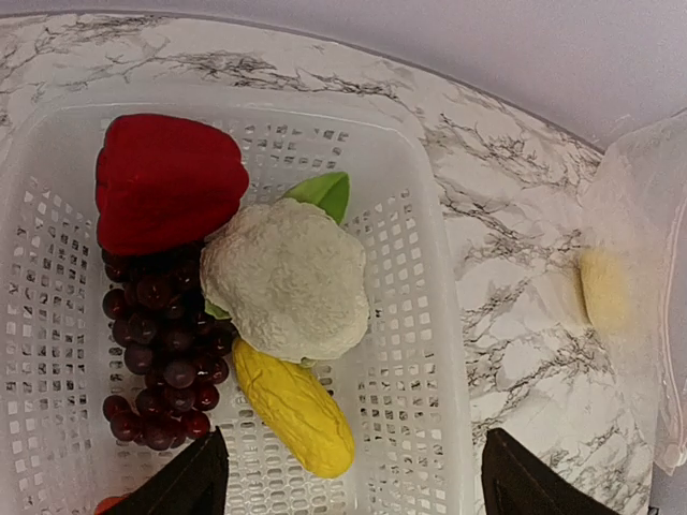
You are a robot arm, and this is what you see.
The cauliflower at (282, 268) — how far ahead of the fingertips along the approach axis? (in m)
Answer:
Approx. 0.109 metres.
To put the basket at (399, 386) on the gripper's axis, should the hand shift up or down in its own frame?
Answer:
To aim directly at the basket at (399, 386), the end effector must shift, in its own frame, down.
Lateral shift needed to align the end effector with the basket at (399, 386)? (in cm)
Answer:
For the basket at (399, 386): 3.1 centimetres to the right.
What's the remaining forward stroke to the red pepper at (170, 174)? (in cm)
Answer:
About 10.4 centimetres along the axis.
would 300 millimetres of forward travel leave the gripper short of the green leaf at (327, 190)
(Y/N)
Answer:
N
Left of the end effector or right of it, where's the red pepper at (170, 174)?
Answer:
Left, I think.
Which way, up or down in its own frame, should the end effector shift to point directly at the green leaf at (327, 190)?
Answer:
In the gripper frame, the vertical direction toward the green leaf at (327, 190) is up.
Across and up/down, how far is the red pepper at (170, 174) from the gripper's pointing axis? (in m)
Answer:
To line the gripper up with the red pepper at (170, 174) in its own frame, it should move 0.091 metres to the left and 0.060 metres up.
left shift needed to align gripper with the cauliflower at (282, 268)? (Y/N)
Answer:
Y
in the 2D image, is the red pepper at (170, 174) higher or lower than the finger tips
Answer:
The red pepper at (170, 174) is higher in the 2D image.
